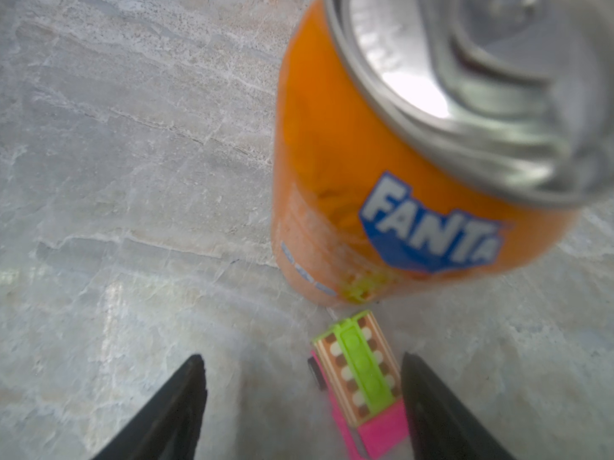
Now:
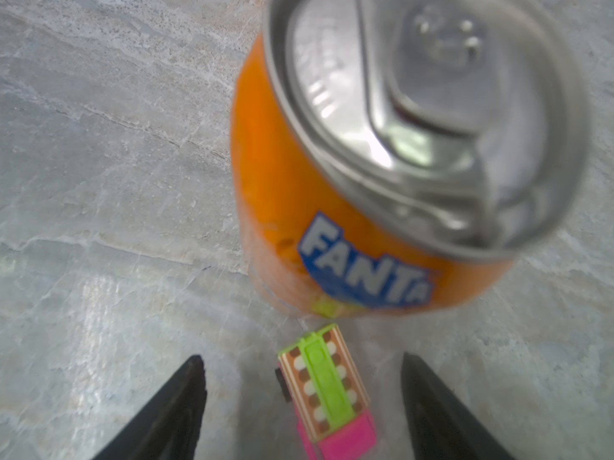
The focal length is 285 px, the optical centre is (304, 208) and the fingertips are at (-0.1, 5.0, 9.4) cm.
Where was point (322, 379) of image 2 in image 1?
[359, 364]
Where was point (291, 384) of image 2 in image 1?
[328, 370]
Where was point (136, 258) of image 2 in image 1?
[166, 253]
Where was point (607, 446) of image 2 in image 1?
out of view
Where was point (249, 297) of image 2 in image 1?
[277, 289]
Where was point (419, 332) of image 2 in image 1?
[450, 319]
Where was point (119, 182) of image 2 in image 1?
[147, 180]
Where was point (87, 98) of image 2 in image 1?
[113, 101]
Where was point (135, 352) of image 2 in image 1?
[170, 344]
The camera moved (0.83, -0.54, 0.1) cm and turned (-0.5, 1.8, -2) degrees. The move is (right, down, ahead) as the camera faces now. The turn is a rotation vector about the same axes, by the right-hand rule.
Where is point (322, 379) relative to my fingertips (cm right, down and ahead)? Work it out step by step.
Match in image 1: (359, 364)
Lens distortion: small
Without the rotation = (359, 364) rotated by (0.5, -1.8, 2) degrees = (344, 362)
Disparity in x = 344 - 322 = 22 px
Pixels from centre = 344 - 304 = 40 px
Depth = (focal length * move right - pixels from centre * move ahead) / disparity = (285 * 0.83 - 40 * 0.1) / 22 = (236.55 - 4) / 22 = 232.55 / 22 = 10.6 cm
Right of the camera ~ 0.7 cm
Down from the camera ~ 6.0 cm
Offset = (right, down, depth) - fingertips = (0.7, 6.0, 10.6) - (-0.1, 5.0, 9.4) = (0.8, 1.0, 1.2) cm
Would the fingertips close on that exact spot? maybe
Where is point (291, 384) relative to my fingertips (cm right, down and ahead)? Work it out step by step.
Match in image 1: (328, 370)
Lens distortion: small
Without the rotation = (328, 370) rotated by (0.5, -1.8, 2) degrees = (313, 367)
Disparity in x = 313 - 291 = 22 px
Pixels from centre = 313 - 304 = 9 px
Depth = (focal length * move right - pixels from centre * move ahead) / disparity = (285 * 0.83 - 9 * 0.1) / 22 = (236.55 - 0.9) / 22 = 235.65 / 22 = 10.7 cm
Right of the camera ~ -0.5 cm
Down from the camera ~ 6.2 cm
Offset = (right, down, depth) - fingertips = (-0.5, 6.2, 10.7) - (-0.1, 5.0, 9.4) = (-0.4, 1.2, 1.3) cm
Would the fingertips close on that exact spot? maybe
